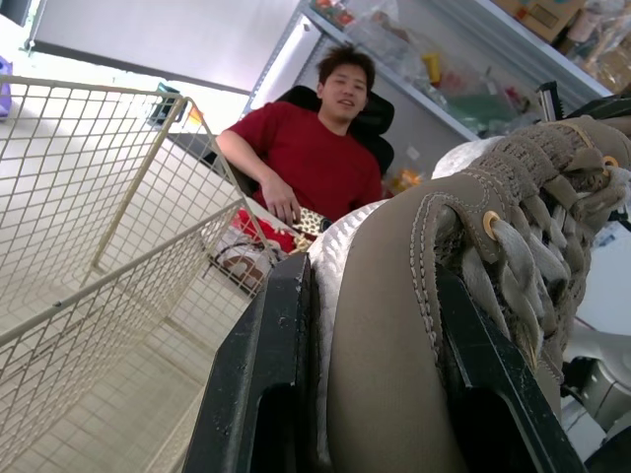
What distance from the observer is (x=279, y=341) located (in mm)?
65

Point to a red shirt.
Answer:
(315, 158)

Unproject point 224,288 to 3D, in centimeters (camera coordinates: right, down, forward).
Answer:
(-12.1, 6.9, 51.4)

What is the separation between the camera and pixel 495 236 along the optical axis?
9.0 cm

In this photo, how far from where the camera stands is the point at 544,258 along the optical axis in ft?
0.352

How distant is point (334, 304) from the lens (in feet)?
0.248

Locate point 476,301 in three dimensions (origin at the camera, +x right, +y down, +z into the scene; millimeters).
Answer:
(35, 14, 85)

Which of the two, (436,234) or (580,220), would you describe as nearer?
(436,234)

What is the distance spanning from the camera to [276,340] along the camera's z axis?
0.066 meters

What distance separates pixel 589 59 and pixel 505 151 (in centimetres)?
161.2

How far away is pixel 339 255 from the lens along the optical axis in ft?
0.276

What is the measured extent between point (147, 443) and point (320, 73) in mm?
1089

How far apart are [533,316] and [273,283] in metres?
0.062

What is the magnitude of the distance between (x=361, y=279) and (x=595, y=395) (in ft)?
1.299

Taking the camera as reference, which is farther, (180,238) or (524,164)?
(180,238)

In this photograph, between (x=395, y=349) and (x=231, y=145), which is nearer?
(x=395, y=349)

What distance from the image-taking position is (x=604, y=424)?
341 mm

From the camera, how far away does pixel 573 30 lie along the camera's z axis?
1.310m
